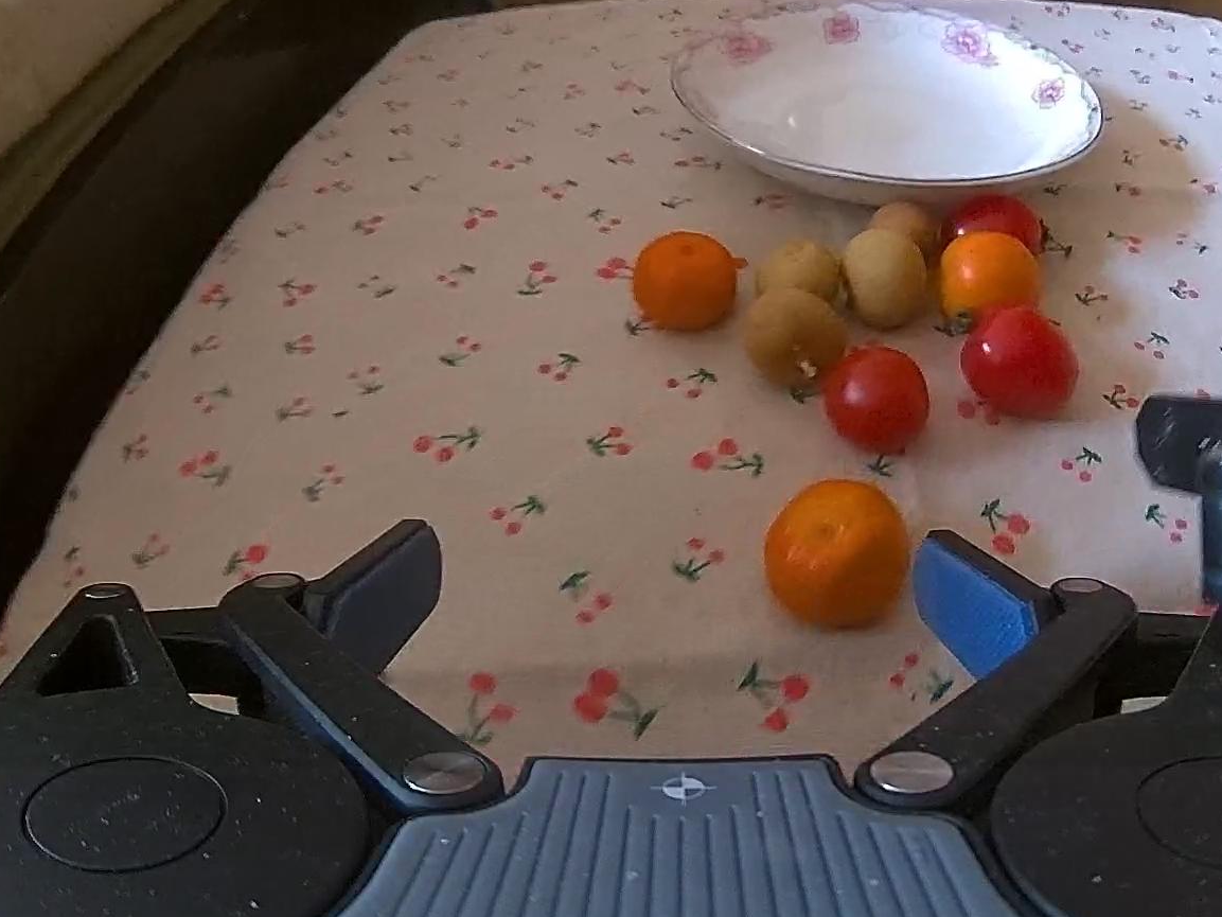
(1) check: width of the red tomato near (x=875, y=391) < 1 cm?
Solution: no
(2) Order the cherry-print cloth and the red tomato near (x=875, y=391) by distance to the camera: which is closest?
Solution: red tomato
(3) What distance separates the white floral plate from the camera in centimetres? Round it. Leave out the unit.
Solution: 35
